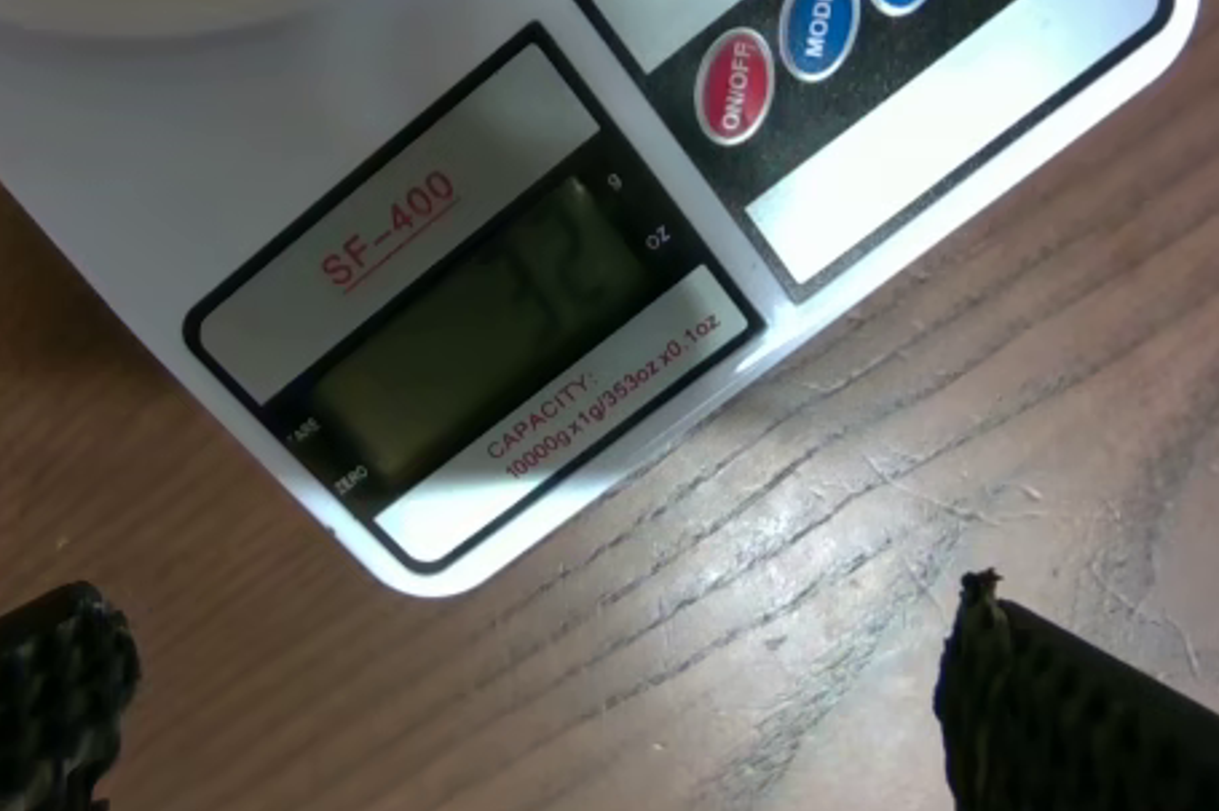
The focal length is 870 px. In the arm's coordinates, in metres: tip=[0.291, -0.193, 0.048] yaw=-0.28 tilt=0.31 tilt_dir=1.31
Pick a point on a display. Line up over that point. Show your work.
Display: at (547, 285)
Going straight down, the gripper lands at: (539, 512)
Gap right in the picture ≈ 0.001 m
Gap up in the picture ≈ 0.037 m
Picture right, in the arm's axes = (cos(yaw), sin(yaw)) = (cos(-0.28), sin(-0.28)) = (0.961, -0.276)
Picture up, in the arm's axes = (-sin(yaw), cos(yaw)) = (0.276, 0.961)
Move = gap right × picture right + gap up × picture up = 0.001 × (0.961, -0.276) + 0.037 × (0.276, 0.961) = (0.011, 0.035) m
Target = tip + move = (0.291, -0.193) + (0.011, 0.035) = (0.302, -0.158) m
Length of the move = √(0.011² + 0.035²) = 0.037 m
Lined up to begin with (within 0.02 m)? 0.037 ≥ 0.02, so no
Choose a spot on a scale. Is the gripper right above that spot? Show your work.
Scale: at (475, 207)
Going straight down, the gripper lands at: (539, 512)
Gap right in the picture ≈ -0.010 m
Gap up in the picture ≈ 0.048 m
Picture right, in the arm's axes = (cos(yaw), sin(yaw)) = (cos(-0.28), sin(-0.28)) = (0.961, -0.276)
Picture up, in the arm's axes = (-sin(yaw), cos(yaw)) = (0.276, 0.961)
Move = gap right × picture right + gap up × picture up = -0.010 × (0.961, -0.276) + 0.048 × (0.276, 0.961) = (0.004, 0.049) m
Target = tip + move = (0.291, -0.193) + (0.004, 0.049) = (0.295, -0.144) m
Length of the move = √(0.004² + 0.049²) = 0.049 m
Lined up (within 0.02 m)? 0.049 ≥ 0.02, so no
